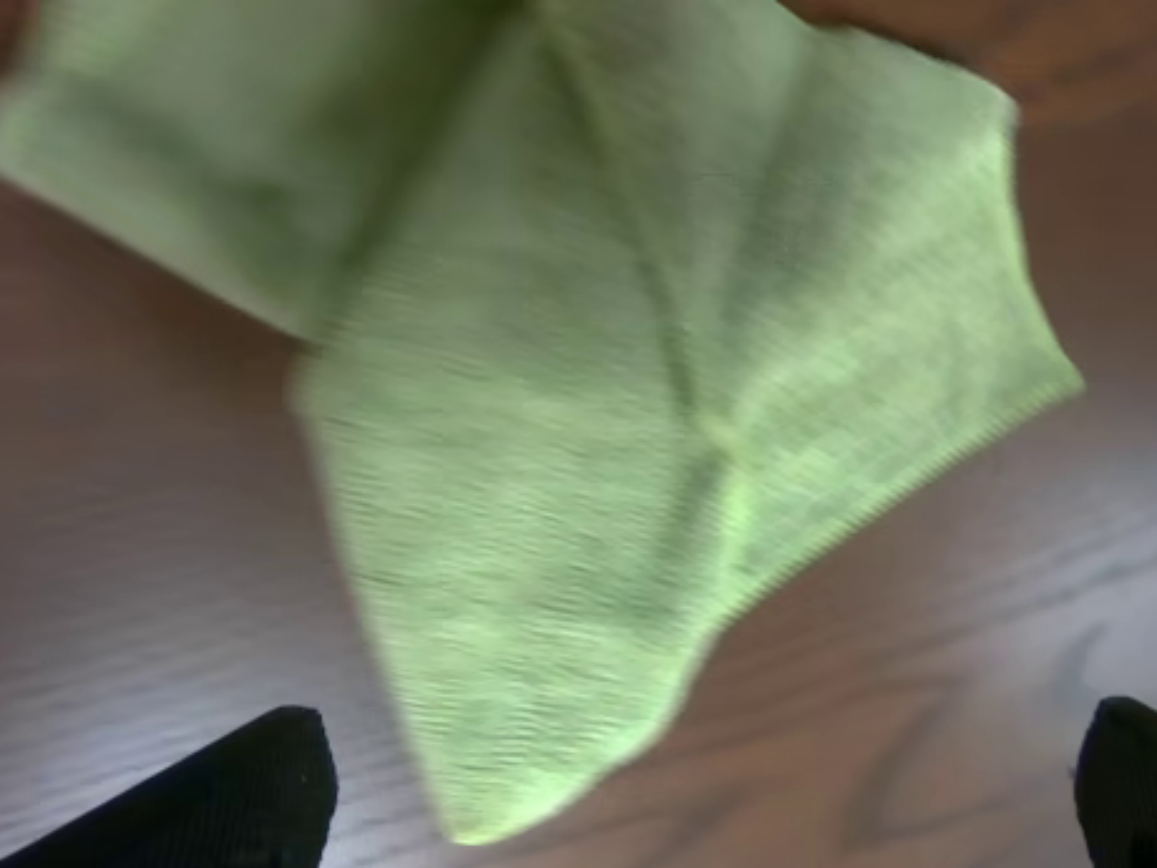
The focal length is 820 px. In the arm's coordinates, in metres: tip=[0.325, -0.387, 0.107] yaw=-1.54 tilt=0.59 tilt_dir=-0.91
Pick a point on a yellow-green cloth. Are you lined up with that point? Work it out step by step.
Yellow-green cloth: pixel (620, 227)
Where the gripper would land: (486, 564)
Error right in the picture: about 0.028 m
Error up in the picture: about 0.072 m
Picture right, in the arm's axes = (cos(yaw), sin(yaw)) = (cos(-1.54), sin(-1.54)) = (0.031, -1.000)
Picture up, in the arm's axes = (-sin(yaw), cos(yaw)) = (1.000, 0.031)
Move = error right * picture right + error up * picture up = 0.028 * (0.031, -1.000) + 0.072 * (1.000, 0.031) = (0.073, -0.026) m
New position = tip + move = (0.325, -0.387) + (0.073, -0.026) = (0.398, -0.413) m
Distance to move = sqrt(0.073^2 + (-0.026)^2) = 0.077 m
Lined up (within 0.02 m)? 0.077 >= 0.02, so no
